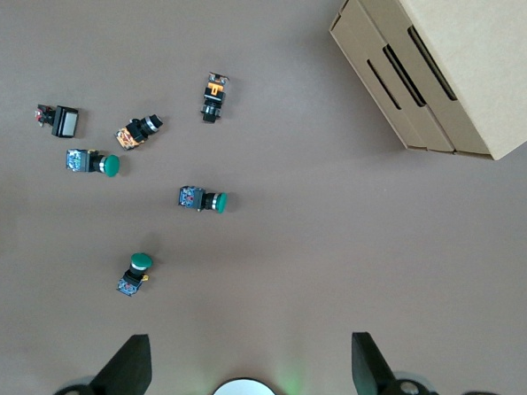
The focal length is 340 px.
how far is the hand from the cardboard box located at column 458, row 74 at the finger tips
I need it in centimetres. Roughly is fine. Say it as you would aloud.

Thirty-three centimetres

